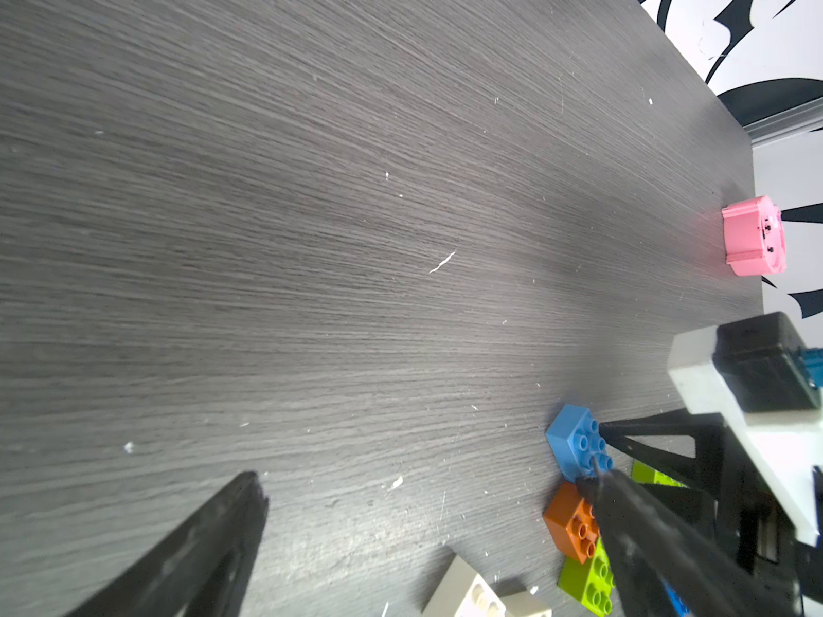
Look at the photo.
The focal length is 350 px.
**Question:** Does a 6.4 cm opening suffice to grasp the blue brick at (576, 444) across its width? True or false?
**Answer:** True.

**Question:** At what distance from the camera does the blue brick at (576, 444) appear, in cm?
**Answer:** 23.4 cm.

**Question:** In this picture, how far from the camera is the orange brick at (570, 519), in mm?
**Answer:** 225 mm.

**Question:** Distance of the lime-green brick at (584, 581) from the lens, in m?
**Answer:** 0.227 m.

